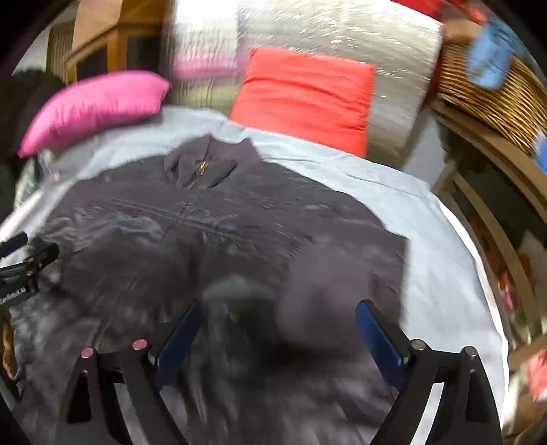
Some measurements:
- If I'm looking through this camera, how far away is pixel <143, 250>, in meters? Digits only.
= 0.181
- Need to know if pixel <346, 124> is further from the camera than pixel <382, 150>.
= no
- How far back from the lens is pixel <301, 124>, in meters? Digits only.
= 0.496
